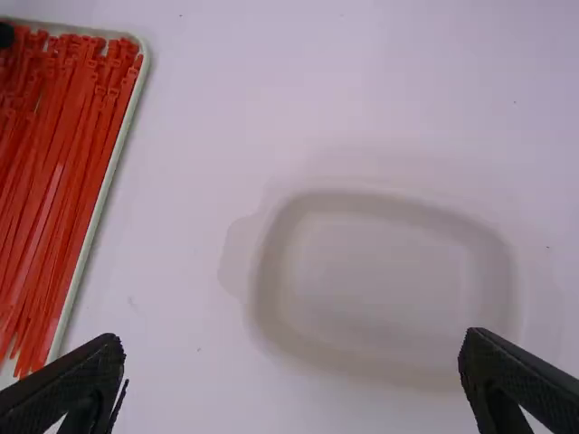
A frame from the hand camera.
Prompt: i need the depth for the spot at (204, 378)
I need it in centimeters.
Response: Around 29 centimeters

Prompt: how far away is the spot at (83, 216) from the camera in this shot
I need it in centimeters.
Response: Around 32 centimeters

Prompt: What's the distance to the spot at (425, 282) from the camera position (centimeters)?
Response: Around 28 centimeters

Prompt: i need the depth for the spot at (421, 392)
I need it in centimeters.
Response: Around 27 centimeters

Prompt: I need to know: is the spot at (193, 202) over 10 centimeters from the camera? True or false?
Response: True

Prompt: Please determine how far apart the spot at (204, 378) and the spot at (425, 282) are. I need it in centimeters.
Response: Around 20 centimeters

